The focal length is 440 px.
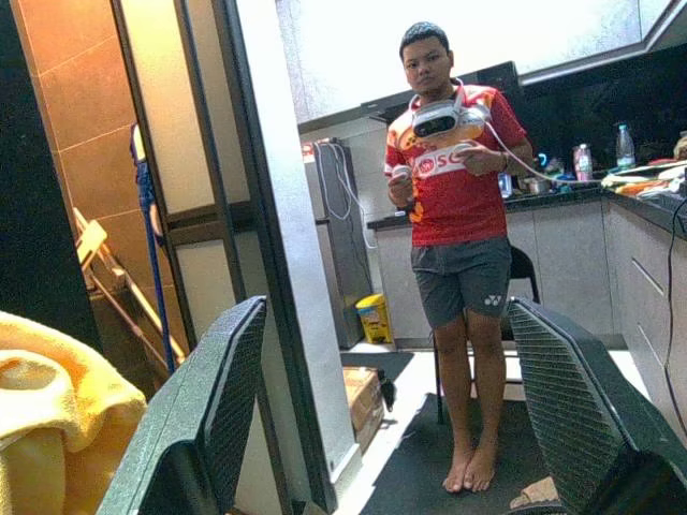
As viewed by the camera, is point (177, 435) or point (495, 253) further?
point (495, 253)

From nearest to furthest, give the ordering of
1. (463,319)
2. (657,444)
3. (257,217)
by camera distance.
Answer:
1. (657,444)
2. (257,217)
3. (463,319)

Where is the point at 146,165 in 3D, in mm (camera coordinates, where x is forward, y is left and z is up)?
(1368, 617, 269)

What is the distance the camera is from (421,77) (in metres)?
1.368

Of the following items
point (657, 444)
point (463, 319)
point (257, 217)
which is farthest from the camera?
point (463, 319)

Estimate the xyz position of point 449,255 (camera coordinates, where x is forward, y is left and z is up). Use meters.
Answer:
(1.419, -0.345, -0.015)

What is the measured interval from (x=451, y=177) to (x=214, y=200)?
0.744m

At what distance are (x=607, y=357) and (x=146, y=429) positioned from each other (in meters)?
0.083

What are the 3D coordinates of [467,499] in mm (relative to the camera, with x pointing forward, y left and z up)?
(1287, -368, -736)

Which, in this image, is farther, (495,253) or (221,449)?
(495,253)

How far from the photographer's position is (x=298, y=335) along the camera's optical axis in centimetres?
127.9

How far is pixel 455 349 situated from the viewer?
1466 millimetres

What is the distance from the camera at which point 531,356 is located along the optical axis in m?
0.100

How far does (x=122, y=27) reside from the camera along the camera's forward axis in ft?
3.938

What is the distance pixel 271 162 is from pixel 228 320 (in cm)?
120.8

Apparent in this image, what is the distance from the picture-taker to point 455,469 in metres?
1.355

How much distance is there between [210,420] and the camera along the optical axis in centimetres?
7.3

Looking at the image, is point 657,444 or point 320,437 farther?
point 320,437

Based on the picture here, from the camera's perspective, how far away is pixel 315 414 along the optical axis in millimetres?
1305

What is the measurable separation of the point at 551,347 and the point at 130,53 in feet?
4.603

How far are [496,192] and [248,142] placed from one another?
0.793 metres

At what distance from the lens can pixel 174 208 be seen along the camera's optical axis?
1225 millimetres

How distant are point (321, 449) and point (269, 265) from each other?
0.578 metres
